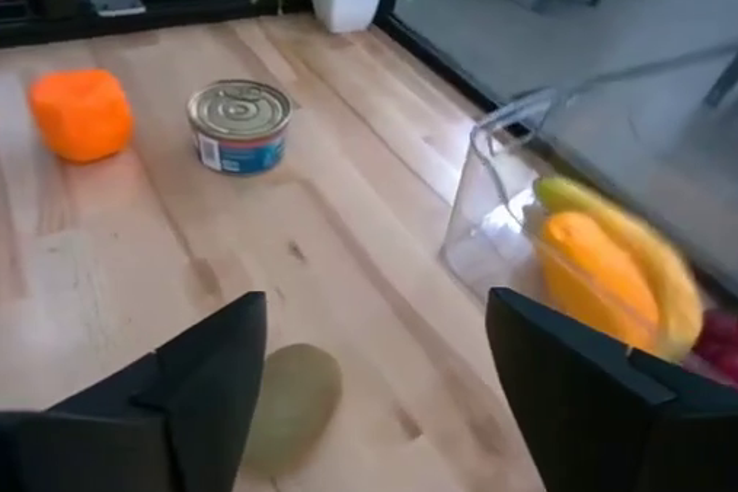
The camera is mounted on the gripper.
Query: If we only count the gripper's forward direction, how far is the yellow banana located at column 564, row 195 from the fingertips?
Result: 280 mm
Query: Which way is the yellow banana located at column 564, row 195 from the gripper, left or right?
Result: right
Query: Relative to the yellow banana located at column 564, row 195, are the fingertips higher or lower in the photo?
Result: lower
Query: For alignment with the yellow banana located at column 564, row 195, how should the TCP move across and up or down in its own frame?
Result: 172 mm right; 52 mm down
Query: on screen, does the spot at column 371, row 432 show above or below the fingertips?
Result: below
